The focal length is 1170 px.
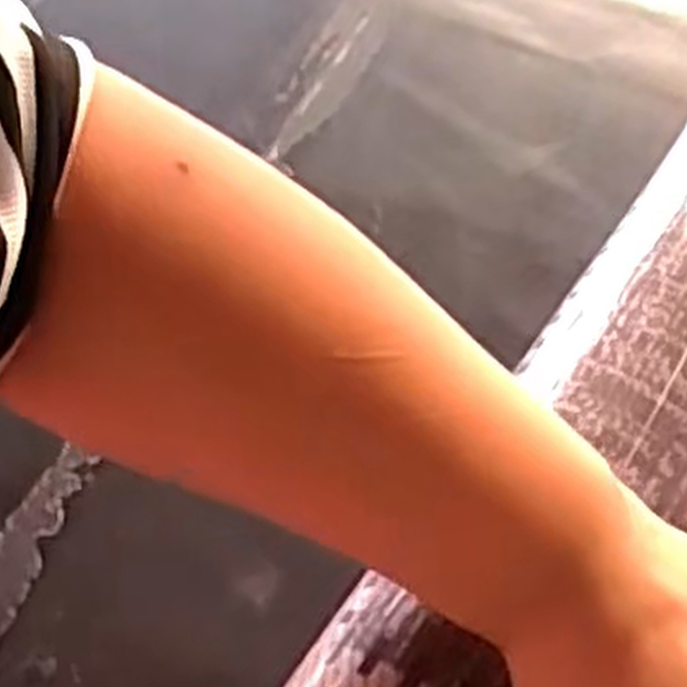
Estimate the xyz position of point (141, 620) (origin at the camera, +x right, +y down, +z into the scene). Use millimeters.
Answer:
(-82, 112, 504)

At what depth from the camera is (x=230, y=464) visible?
362 mm

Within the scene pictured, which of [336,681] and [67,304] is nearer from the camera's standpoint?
[67,304]

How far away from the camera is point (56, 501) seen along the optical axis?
1.764 feet

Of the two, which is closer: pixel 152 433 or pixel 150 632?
pixel 152 433

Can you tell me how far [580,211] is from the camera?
2.071ft

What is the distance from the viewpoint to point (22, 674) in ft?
1.615

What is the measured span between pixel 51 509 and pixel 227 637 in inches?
3.87

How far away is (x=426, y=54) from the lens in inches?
28.34

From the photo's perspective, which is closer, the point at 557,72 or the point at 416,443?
the point at 416,443

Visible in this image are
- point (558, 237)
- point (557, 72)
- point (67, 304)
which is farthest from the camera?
point (557, 72)

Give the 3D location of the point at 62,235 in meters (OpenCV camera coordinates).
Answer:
(-0.078, -0.031, 0.331)

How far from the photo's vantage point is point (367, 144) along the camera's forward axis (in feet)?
2.201

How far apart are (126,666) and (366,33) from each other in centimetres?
41.4

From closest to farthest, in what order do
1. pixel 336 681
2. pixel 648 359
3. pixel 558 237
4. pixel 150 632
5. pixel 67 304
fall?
pixel 67 304, pixel 336 681, pixel 648 359, pixel 150 632, pixel 558 237

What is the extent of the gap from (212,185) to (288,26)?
0.417m

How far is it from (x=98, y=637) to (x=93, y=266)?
21.6 centimetres

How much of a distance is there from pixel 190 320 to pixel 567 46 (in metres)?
0.462

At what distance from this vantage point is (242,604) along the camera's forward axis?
510 millimetres

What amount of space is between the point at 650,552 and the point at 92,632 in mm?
248

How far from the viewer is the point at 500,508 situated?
13.57 inches

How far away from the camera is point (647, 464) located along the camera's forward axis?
43.3cm

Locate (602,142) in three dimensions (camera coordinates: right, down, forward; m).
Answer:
(0.151, -0.117, 0.665)
